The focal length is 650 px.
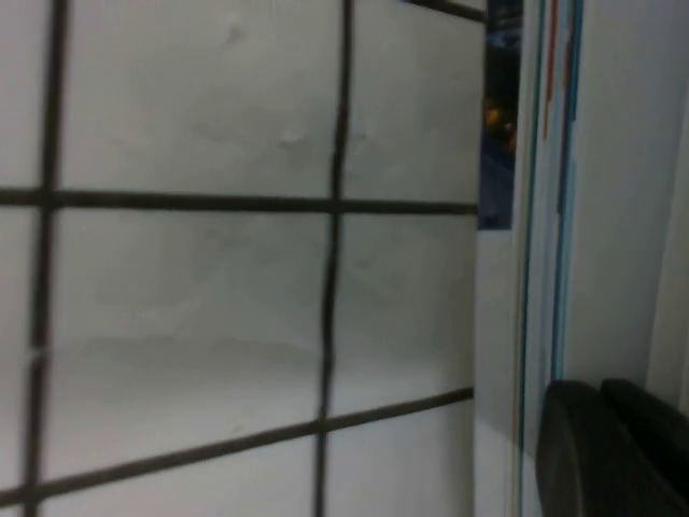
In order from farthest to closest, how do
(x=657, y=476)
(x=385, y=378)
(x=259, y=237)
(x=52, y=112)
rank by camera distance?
(x=385, y=378) > (x=259, y=237) > (x=52, y=112) > (x=657, y=476)

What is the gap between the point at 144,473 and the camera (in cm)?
12.6

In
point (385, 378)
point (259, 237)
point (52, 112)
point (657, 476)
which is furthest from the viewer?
point (385, 378)

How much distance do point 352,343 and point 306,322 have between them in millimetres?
14

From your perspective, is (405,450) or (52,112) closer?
(52,112)

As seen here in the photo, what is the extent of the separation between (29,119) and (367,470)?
0.345ft

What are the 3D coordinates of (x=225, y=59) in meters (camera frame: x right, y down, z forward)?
(-0.024, -0.043, 0.134)

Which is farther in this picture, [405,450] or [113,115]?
[405,450]

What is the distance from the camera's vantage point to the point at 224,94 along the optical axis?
134 mm

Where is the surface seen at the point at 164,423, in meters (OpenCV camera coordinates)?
(-0.034, 0.031, 0.128)

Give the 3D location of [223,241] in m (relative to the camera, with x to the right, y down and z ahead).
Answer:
(-0.024, -0.005, 0.134)

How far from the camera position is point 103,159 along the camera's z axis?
0.120 m

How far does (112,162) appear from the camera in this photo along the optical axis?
121 millimetres

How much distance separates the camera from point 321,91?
0.148m

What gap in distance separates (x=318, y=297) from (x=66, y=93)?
0.217ft

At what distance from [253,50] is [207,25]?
0.43 inches

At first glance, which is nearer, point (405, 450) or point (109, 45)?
point (109, 45)

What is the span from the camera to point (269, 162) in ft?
0.462

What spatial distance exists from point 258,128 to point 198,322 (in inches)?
1.69

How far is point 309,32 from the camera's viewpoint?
0.146 m

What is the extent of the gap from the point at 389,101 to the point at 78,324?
8.9cm

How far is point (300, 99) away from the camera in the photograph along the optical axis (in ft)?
0.476

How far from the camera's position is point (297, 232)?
0.145 m
